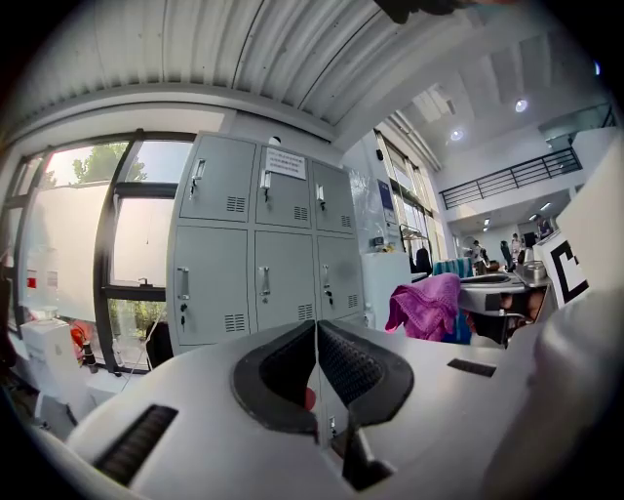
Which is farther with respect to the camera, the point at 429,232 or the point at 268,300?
the point at 429,232

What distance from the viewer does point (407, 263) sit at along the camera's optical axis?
3.302 feet

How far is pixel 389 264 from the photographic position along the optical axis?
864 millimetres

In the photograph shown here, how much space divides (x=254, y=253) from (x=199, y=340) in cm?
37.6

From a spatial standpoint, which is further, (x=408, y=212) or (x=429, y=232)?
(x=429, y=232)

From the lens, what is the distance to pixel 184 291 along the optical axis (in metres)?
0.391

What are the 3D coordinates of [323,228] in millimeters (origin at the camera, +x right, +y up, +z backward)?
(52, 108, -733)

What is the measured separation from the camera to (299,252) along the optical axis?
2.110 ft

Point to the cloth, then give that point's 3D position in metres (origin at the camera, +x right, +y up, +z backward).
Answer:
(426, 306), at (0.110, -0.055, -0.116)

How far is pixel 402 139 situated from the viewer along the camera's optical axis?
11.884 ft

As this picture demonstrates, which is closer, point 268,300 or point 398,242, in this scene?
point 268,300

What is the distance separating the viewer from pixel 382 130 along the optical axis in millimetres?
3304

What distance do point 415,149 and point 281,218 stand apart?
616.6cm

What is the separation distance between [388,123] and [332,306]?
5.024 m

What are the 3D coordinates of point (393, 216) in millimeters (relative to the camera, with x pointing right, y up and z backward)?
(1213, 500, -2032)

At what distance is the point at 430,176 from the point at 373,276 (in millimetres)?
6755

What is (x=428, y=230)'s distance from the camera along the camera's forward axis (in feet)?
12.495

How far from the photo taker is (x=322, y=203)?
2.455 feet
